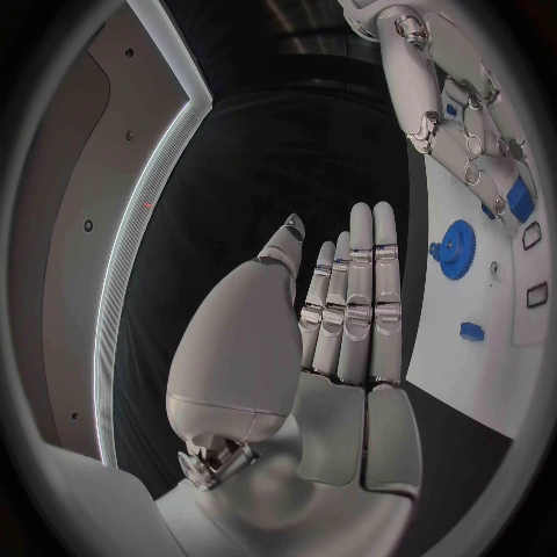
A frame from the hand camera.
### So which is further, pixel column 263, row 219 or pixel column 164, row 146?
pixel column 164, row 146

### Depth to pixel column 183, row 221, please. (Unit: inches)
approximately 31.8 inches

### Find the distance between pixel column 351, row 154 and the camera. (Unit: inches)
approximately 24.6 inches

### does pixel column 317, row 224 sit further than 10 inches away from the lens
yes

